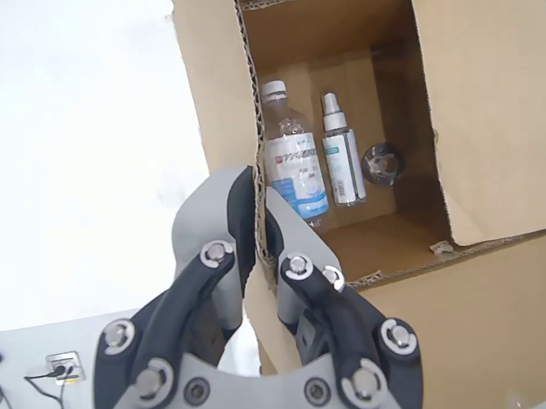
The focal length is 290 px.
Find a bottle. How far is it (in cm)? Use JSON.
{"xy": [340, 150], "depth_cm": 34.3}
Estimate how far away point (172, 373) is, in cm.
5.8
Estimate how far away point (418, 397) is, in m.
0.060
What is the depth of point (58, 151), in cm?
33.8
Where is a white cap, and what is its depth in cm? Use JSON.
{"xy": [333, 116], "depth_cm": 34.6}
